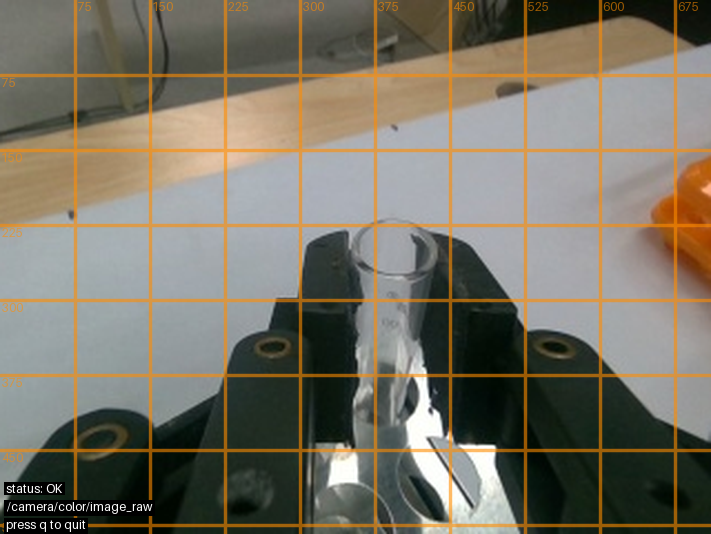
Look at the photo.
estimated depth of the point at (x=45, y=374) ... 0.185 m
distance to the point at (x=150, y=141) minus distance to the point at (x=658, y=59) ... -0.121 m
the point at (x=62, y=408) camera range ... 0.178 m
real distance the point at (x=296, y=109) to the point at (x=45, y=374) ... 0.247 m
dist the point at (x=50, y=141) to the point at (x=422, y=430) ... 0.318 m
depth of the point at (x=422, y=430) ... 0.097 m
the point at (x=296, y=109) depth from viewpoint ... 0.357 m
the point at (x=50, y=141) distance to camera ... 0.304 m
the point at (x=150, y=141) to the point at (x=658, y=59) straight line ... 0.435 m
